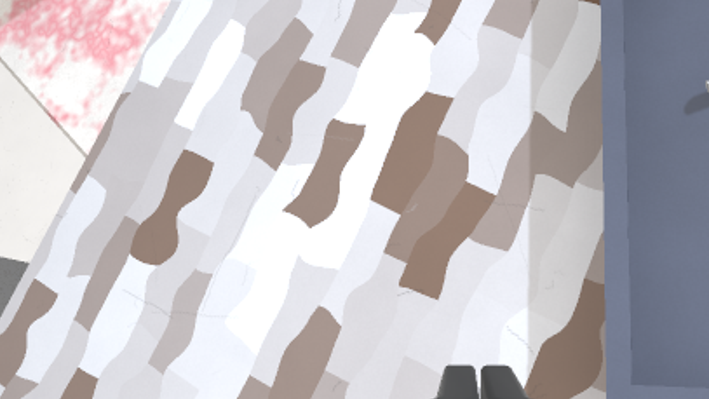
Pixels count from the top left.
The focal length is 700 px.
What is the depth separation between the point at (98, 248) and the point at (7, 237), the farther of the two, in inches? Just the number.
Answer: 41.4
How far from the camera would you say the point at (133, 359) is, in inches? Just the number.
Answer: 9.2
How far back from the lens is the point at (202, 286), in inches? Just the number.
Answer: 9.1
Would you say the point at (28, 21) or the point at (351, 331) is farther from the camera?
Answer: point at (28, 21)
